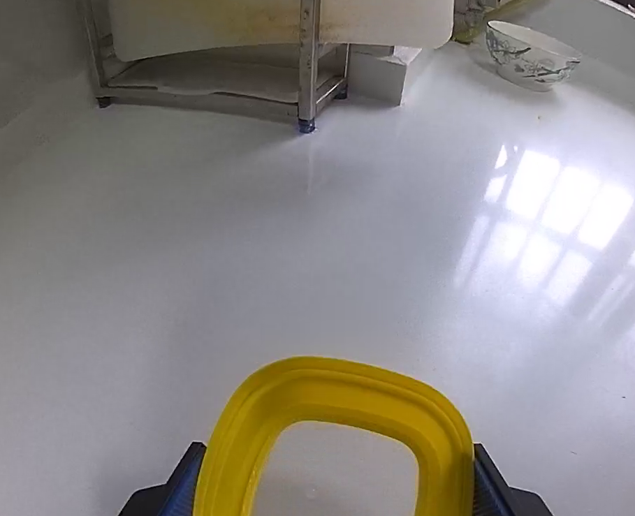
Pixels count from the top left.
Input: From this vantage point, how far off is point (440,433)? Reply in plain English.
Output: Looks like 10.8 centimetres.
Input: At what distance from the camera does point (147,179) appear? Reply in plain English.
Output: 26.5 centimetres.
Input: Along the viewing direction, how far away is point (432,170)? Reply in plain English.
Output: Somewhere near 28.0 centimetres.
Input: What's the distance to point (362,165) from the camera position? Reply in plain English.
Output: About 27.8 centimetres.
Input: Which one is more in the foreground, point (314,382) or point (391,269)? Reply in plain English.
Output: Point (314,382).
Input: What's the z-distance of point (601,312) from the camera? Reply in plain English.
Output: It's roughly 19.9 centimetres from the lens.
